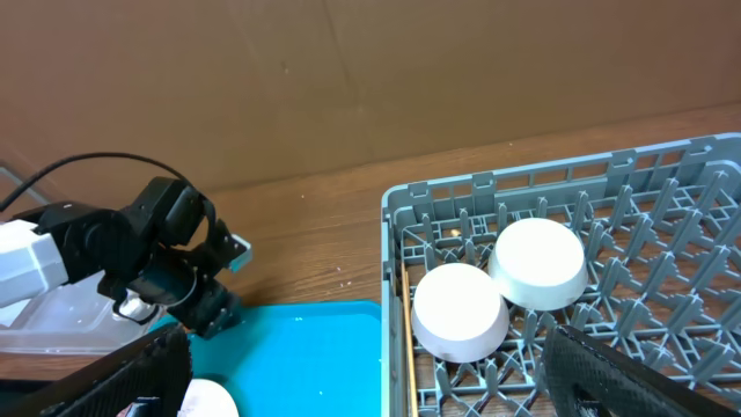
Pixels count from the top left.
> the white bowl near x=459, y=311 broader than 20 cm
no
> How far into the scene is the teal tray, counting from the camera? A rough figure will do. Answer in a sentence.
The distance from the camera to the teal tray is 53 cm.
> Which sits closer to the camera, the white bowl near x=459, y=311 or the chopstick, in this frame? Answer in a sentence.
Comparing how far the white bowl near x=459, y=311 and the chopstick are from the camera, the nearer is the white bowl.
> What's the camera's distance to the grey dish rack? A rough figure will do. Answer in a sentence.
The z-distance from the camera to the grey dish rack is 55 cm.
